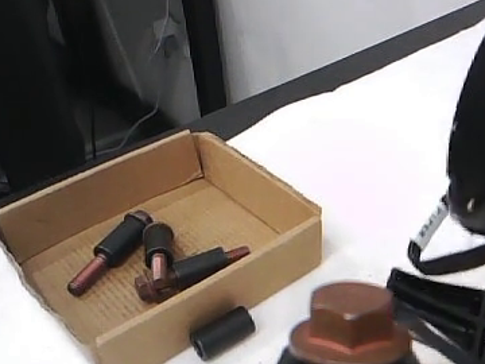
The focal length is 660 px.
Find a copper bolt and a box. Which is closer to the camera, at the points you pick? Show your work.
Copper bolt: at (352, 339), depth ≈ 10.1 cm
Box: at (196, 184), depth ≈ 51.6 cm
Comparison: 10.1 < 51.6
Closer: copper bolt
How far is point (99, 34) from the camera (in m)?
1.882
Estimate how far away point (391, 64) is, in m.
0.683
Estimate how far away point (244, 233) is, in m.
0.467
